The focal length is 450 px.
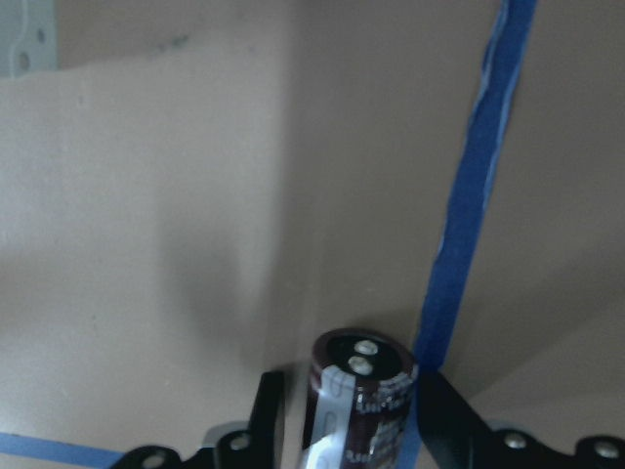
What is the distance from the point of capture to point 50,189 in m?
0.134

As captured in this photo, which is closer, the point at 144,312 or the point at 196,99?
the point at 196,99

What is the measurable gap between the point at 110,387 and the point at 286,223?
0.087 meters

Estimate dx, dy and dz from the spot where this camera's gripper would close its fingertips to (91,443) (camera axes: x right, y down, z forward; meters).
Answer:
(-0.094, 0.018, 0.004)

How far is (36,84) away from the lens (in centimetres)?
12.5

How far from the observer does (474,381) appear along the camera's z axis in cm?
14.8

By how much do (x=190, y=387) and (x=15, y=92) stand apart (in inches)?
4.13

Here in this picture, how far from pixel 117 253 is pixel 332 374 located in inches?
2.97

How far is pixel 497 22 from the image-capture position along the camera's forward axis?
4.48 inches

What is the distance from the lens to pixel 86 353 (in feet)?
0.500

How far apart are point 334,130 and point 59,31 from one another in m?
0.078

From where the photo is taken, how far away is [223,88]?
0.122m

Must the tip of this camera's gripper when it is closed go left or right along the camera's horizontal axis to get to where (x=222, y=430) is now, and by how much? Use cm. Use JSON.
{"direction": "left", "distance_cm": 4.5}

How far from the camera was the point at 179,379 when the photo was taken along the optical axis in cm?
15.4

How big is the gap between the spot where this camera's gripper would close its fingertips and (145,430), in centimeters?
7.4

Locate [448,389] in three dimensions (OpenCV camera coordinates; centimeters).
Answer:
(4.1, 4.8, 13.9)

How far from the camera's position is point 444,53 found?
0.117 metres

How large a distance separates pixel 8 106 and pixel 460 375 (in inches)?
6.24

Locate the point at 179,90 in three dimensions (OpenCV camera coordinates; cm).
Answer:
(-3.8, -3.9, 12.3)

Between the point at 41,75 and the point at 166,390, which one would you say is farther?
the point at 166,390

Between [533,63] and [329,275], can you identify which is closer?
[533,63]

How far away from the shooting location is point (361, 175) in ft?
0.420

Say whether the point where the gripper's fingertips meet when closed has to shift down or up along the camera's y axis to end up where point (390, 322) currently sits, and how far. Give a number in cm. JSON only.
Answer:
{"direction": "up", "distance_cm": 3.0}

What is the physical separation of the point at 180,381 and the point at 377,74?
0.117 metres

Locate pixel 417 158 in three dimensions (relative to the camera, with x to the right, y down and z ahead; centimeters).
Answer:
(2.8, -2.1, 12.6)
